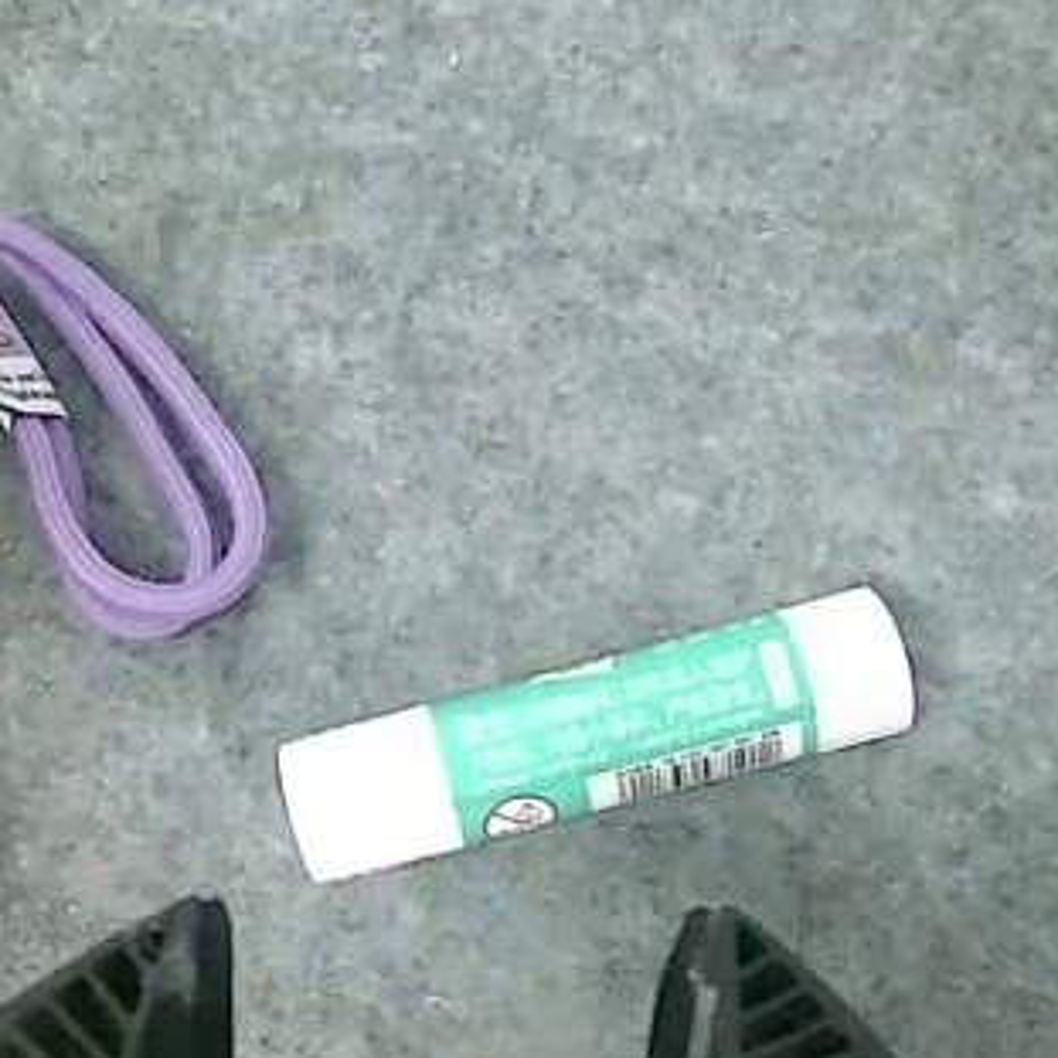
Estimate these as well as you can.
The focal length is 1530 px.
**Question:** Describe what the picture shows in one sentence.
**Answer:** A white and green glue stick lies on a mottled grey surface near a looped purple cord, with two black gripper fingertips at the bottom edge.

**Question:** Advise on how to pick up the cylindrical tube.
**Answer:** Grip it gently across the middle of its body, with the fingers on either side, so it doesn't roll away.

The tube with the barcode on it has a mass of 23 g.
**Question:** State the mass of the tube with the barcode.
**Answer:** 23 g

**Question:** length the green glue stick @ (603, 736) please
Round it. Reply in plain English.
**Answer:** That's around 8 centimetres.

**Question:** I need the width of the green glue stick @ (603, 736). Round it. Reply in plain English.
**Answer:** Around 2 centimetres across.

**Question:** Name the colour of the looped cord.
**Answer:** Light purple

